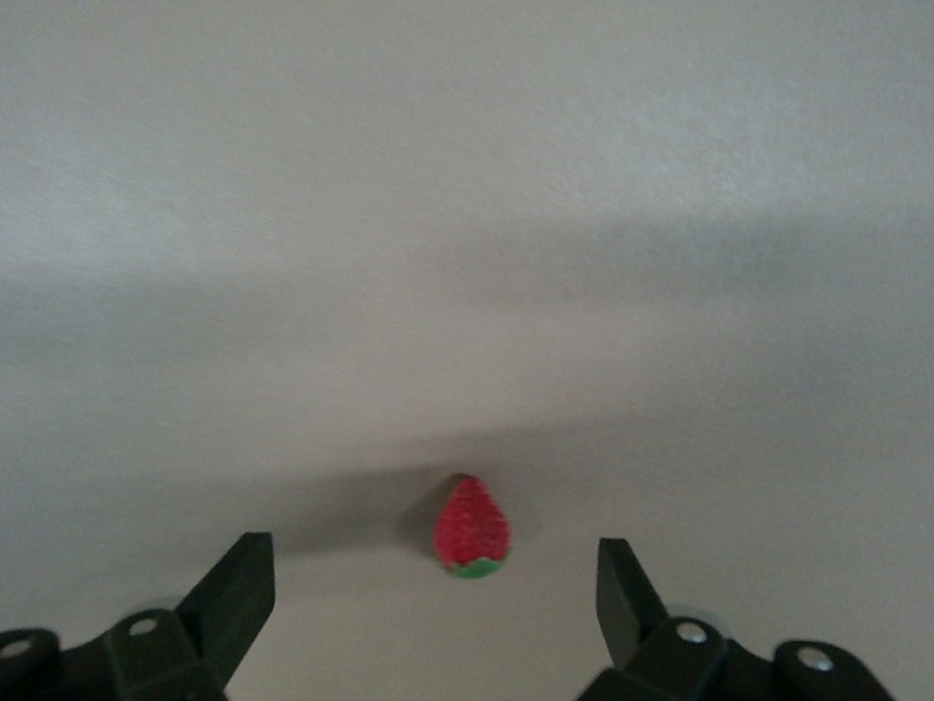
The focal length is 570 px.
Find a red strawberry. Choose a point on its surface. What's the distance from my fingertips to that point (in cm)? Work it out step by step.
Where the fingertips would meet: pixel (436, 570), depth ≈ 16.4 cm
Red strawberry: pixel (472, 529), depth ≈ 20.4 cm
Ahead = object depth − fingertip depth = 20.4 − 16.4 = 4.0 cm
Right of the fingertips ≈ 1.1 cm
Down from the fingertips ≈ 0.0 cm
Distance = √(ahead² + right² + down²) = √(4.0² + 1.1² + 0.0²) = 4.1 cm
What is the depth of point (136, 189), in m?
0.19
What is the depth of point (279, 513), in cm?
22.2
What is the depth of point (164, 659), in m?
0.09
